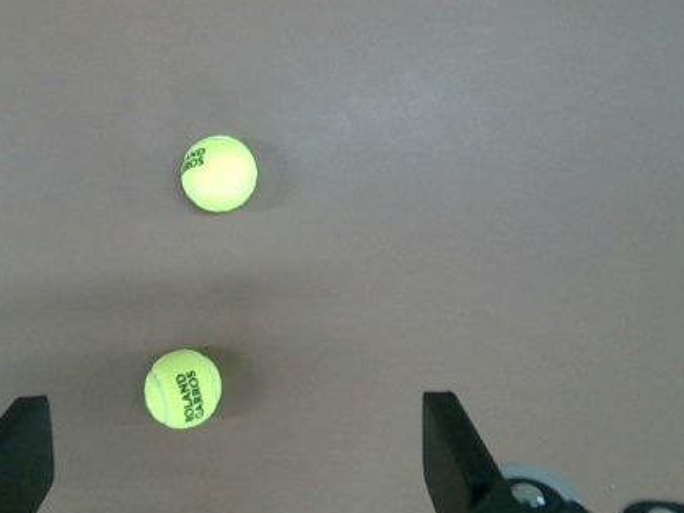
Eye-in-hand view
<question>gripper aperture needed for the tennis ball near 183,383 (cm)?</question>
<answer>6.5</answer>
